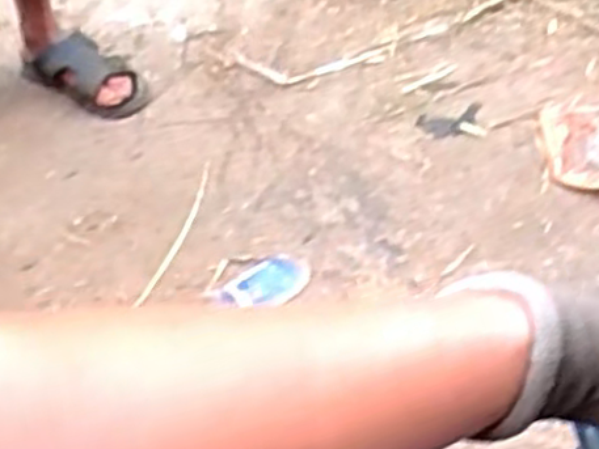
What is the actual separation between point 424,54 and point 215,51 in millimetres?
355

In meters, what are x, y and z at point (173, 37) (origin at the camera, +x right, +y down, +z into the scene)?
(-0.216, -0.323, 1.624)

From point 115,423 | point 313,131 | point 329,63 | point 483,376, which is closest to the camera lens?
point 115,423

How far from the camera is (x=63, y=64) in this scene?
58.15 inches

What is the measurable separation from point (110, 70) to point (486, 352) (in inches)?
51.44

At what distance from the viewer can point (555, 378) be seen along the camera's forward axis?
30.8cm

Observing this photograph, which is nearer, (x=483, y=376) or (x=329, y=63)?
(x=483, y=376)

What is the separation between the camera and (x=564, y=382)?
0.310m

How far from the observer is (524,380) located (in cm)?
30.3

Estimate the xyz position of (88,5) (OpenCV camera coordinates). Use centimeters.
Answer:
(-38.3, -39.9, 172.6)

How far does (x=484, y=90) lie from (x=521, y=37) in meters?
0.155

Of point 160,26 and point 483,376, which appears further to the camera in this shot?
point 160,26

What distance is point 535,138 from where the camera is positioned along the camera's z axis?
1239 millimetres

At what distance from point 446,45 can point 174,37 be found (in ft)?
1.562

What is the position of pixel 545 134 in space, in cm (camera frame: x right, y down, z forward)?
(33.1, -12.2, 123.4)

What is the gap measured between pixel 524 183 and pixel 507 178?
24 millimetres

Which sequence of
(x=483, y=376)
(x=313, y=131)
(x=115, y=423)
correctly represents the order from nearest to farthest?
(x=115, y=423) → (x=483, y=376) → (x=313, y=131)

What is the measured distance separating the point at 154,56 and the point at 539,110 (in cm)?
66.5

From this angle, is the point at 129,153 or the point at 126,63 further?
the point at 126,63

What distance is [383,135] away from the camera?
1.304 meters

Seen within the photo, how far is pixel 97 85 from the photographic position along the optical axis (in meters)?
1.502

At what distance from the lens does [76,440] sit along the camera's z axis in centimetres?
23.8

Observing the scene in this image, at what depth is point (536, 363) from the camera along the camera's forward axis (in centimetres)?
30.1
